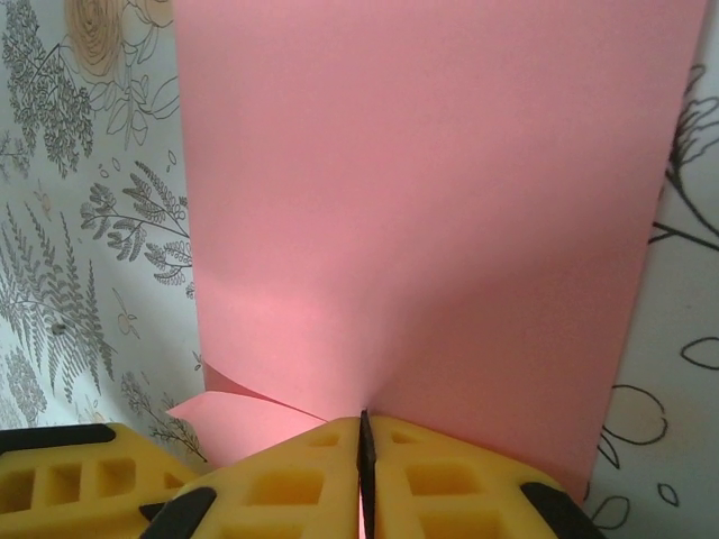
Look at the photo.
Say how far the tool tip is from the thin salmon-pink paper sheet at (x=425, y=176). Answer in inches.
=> approx. 2.2 in
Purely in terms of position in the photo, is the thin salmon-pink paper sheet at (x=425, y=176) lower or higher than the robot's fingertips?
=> higher
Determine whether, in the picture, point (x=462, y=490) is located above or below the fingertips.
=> below
